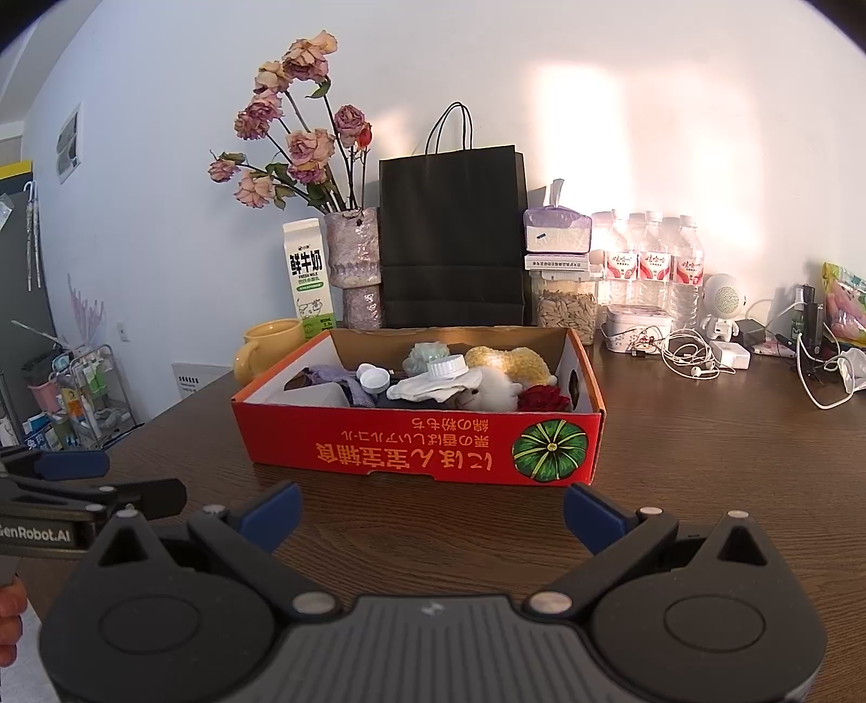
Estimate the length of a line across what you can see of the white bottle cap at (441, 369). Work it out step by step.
Actual span ≈ 3.7 cm
Endpoints: (429, 373), (465, 362)
Apparent span = √((465 − 429)² + (373 − 362)²) = 38 px
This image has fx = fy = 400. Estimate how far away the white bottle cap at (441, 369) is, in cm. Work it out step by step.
Depth = focal length × actual span ÷ apparent span = 400 × 3.7 ÷ 38 = 38.9 cm
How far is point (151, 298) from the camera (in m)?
1.18
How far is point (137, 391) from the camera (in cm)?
144.5
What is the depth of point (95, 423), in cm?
135.9
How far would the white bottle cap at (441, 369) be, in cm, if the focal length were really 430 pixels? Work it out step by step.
Depth = focal length × actual span ÷ apparent span = 430 × 3.7 ÷ 38 = 41.9 cm
